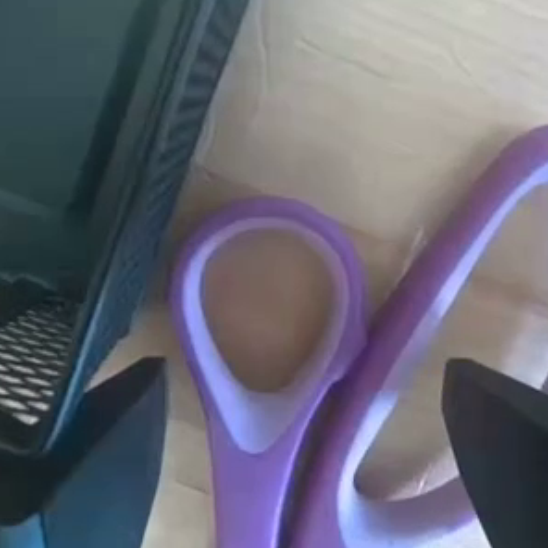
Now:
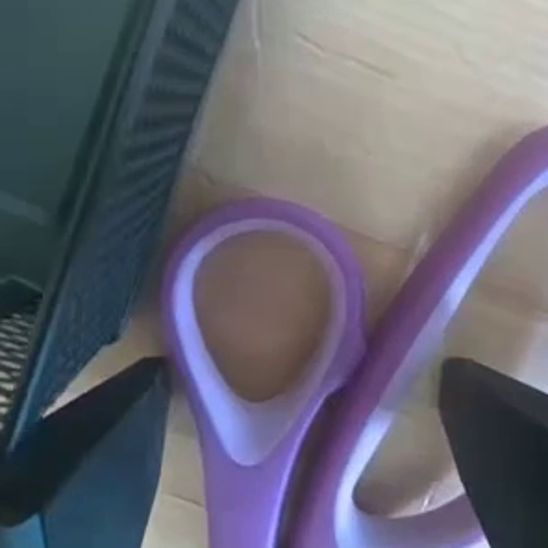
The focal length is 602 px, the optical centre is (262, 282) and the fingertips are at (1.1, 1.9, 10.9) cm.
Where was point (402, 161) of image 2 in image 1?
[400, 161]
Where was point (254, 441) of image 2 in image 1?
[260, 430]
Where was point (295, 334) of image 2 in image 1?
[298, 327]
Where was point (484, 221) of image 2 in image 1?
[478, 219]
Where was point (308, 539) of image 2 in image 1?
[311, 523]
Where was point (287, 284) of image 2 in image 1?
[290, 279]
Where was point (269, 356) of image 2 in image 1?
[273, 348]
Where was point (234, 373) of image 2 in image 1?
[240, 364]
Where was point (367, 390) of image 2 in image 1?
[368, 381]
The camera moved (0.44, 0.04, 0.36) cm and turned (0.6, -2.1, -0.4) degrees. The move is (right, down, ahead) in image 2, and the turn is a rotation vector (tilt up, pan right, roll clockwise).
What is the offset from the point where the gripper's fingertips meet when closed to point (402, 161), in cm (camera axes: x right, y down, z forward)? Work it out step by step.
In image 1: (400, 161)
Lens distortion: small
Without the rotation = (400, 161) rotated by (-0.6, 2.1, 0.4) degrees = (424, 168)
Parallax in x = 424 - 402 = 22 px
Pixels from centre = 424 - 262 = 162 px
Depth = (focal length * move right - pixels from centre * move ahead) / parallax = (602 * 0.44 - 162 * 0.36) / 22 = (264.88 - 58.32) / 22 = 206.56 / 22 = 9.4 cm
Right of the camera = (x - centre x) * depth / focal length = (402 - 262) * 9.4 / 602 = 2.2 cm
Down from the camera = (y - centre y) * depth / focal length = (161 - 282) * 9.4 / 602 = -1.9 cm
Offset = (right, down, depth) - fingertips = (2.2, -1.9, 9.4) - (1.1, 1.9, 10.9) = (1.1, -3.8, -1.5) cm
Would closing now pinch that exact spot? no
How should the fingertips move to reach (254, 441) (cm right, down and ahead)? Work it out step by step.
In image 1: (260, 430)
Lens distortion: small
Without the rotation = (260, 430) rotated by (-0.6, 2.1, 0.4) degrees = (281, 437)
Parallax in x = 281 - 254 = 27 px
Pixels from centre = 281 - 262 = 19 px
Depth = (focal length * move right - pixels from centre * move ahead) / parallax = (602 * 0.44 - 19 * 0.36) / 27 = (264.88 - 6.84) / 27 = 258.04 / 27 = 9.6 cm
Right of the camera = (x - centre x) * depth / focal length = (254 - 262) * 9.6 / 602 = -0.1 cm
Down from the camera = (y - centre y) * depth / focal length = (441 - 282) * 9.6 / 602 = 2.5 cm
Offset = (right, down, depth) - fingertips = (-0.1, 2.5, 9.6) - (1.1, 1.9, 10.9) = (-1.2, 0.6, -1.3) cm
Would closing now pinch that exact spot? yes
